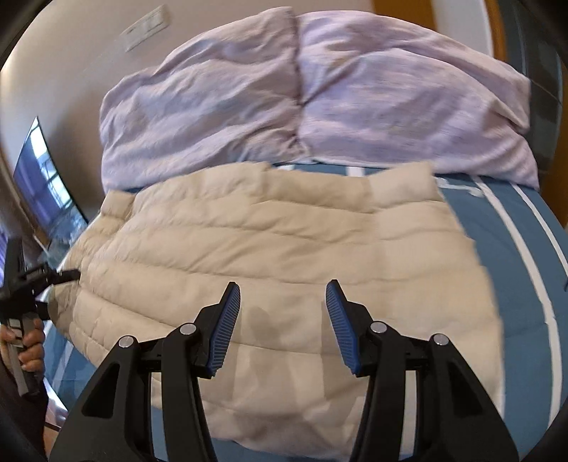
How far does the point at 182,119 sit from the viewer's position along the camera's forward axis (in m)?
0.395

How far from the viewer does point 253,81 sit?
1.113 feet

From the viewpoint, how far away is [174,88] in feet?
1.171

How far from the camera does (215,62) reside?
0.332m

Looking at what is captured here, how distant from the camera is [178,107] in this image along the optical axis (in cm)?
38.3

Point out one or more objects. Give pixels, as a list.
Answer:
- jacket [284, 256]

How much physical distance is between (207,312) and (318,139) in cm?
36.4

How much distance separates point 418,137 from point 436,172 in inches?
2.75

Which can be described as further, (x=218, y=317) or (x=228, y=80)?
(x=228, y=80)

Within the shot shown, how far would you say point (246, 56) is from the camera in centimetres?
32.9

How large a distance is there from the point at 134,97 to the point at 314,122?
18.15 inches

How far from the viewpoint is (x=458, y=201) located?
25.8 centimetres

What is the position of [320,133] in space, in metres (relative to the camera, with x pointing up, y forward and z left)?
(0.177, 0.367, -0.068)

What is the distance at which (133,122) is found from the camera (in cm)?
41.3

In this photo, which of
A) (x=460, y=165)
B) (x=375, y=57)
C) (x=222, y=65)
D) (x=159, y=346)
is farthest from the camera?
(x=222, y=65)

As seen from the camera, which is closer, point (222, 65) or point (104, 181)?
point (222, 65)

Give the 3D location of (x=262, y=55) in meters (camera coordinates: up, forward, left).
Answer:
(0.344, 0.329, 0.040)

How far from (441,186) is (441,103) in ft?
0.477
